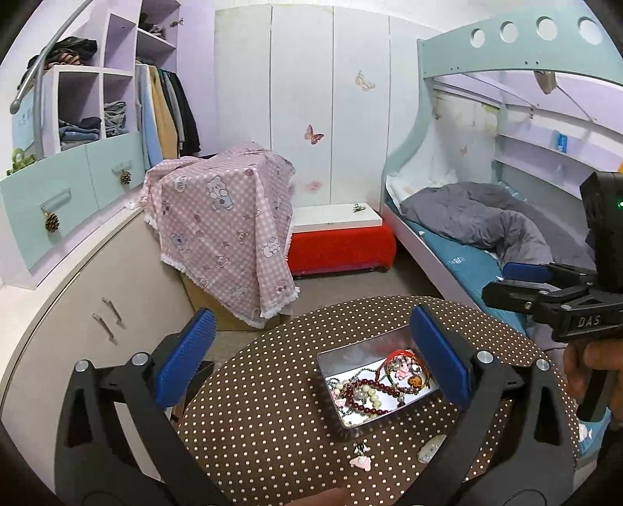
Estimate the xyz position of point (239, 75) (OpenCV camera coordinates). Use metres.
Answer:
(-0.459, -1.030, 1.187)

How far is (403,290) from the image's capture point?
56.10 inches

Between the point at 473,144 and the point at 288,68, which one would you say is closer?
the point at 288,68

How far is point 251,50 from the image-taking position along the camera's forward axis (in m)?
1.11

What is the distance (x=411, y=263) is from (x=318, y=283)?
2.362ft

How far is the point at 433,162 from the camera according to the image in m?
1.58

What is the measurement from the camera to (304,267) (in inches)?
57.72

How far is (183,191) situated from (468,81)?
79.44 inches

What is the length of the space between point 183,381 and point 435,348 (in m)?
0.10

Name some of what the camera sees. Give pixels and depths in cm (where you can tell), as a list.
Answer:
- beige cabinet (97, 311)
- pink checked cloth (226, 217): 86.5 cm
- brown polka-dot table (272, 389): 25.8 cm
- metal tin (352, 356): 25.6 cm
- bunk bed (462, 260): 95.4 cm
- pink charm (359, 459)

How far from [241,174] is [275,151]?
0.74 meters

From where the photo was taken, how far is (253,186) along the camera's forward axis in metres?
0.83

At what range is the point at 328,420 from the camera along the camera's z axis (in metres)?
0.22

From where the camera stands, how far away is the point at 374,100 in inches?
53.51

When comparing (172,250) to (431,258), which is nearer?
(172,250)

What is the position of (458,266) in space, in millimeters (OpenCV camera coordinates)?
(643, 115, 919)

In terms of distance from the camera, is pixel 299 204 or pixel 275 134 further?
pixel 299 204

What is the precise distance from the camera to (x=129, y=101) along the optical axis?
68.7 cm
